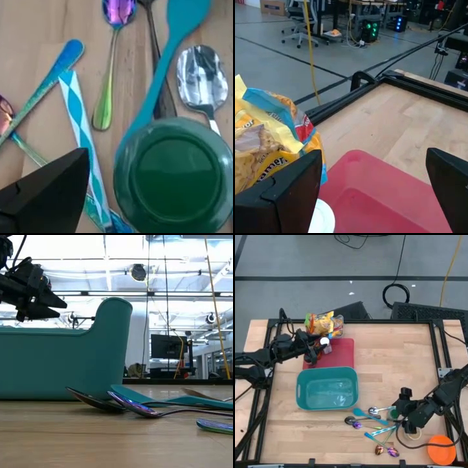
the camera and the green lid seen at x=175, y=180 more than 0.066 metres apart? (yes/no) Yes.
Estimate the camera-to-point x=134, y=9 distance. Around 0.245 metres.
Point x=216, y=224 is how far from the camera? Around 0.095 metres.
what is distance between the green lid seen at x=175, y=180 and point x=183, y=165 Around 0.006 metres.
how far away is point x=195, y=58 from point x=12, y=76 Around 0.154 metres.
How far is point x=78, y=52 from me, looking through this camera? Around 0.244 metres.
